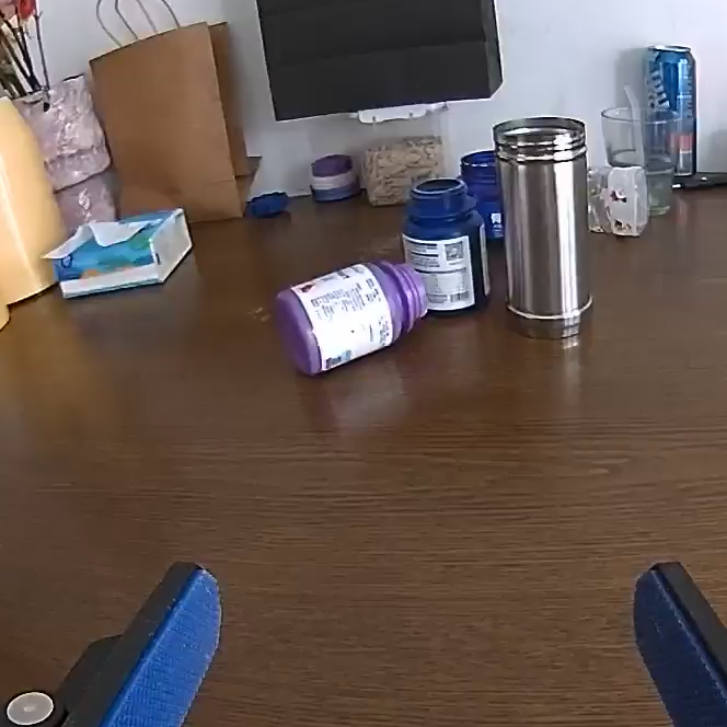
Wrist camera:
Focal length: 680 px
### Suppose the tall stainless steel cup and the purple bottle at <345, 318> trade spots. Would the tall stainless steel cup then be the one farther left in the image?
yes

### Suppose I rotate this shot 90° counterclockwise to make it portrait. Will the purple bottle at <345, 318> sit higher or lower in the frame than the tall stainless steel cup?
lower

